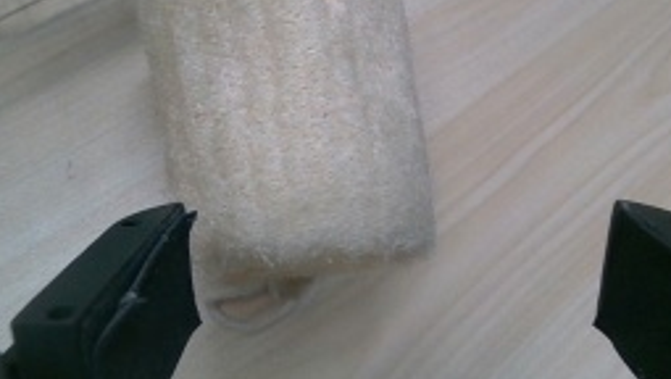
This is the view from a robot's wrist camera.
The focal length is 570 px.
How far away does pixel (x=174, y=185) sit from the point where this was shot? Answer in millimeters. About 125 mm.
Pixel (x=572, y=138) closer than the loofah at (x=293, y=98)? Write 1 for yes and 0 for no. 0
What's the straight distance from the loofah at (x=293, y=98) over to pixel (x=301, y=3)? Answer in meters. Around 0.020 m, point to point.
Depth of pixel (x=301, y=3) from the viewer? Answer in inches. 4.6 in or so.
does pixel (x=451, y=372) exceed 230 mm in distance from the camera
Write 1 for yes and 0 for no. 0
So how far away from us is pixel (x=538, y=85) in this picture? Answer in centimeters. Close to 20.3 cm.
